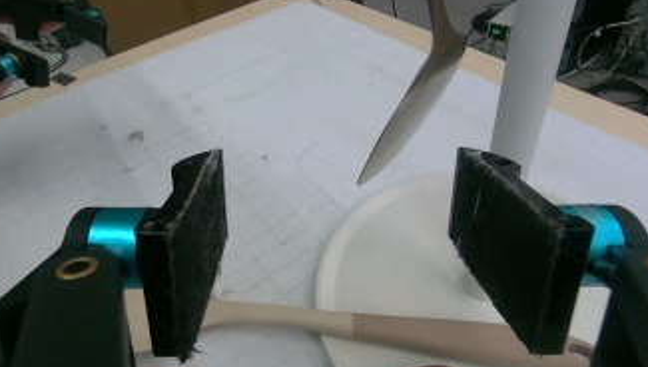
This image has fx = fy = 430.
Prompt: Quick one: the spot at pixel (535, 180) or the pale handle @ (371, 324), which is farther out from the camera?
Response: the spot at pixel (535, 180)

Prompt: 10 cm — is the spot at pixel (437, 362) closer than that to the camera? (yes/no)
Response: no

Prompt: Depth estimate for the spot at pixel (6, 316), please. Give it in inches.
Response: about 2.4 in

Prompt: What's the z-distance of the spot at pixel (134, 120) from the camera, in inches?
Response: about 18.8 in

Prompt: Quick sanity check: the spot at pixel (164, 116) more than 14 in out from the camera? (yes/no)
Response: yes

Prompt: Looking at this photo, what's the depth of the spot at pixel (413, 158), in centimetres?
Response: about 38.8 cm

